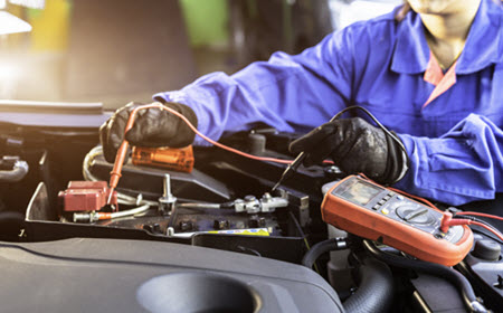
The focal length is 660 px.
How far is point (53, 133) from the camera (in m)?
1.073
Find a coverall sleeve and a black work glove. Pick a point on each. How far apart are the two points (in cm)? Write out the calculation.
Coverall sleeve: at (273, 92), depth: about 128.9 cm
Black work glove: at (354, 150), depth: about 94.0 cm
Gap in the image plane: about 15.8 cm
Depth gap = 128.9 - 94.0 = 34.9 cm
Total distance = sqrt(gap in the image plane^2 + depth gap^2) = sqrt(15.8^2 + 34.9^2) = 38.3 cm
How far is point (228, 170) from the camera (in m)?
1.118
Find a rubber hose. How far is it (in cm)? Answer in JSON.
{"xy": [322, 249], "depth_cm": 83.6}
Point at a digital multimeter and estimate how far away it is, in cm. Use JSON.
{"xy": [394, 221], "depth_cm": 79.9}
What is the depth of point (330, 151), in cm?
92.9
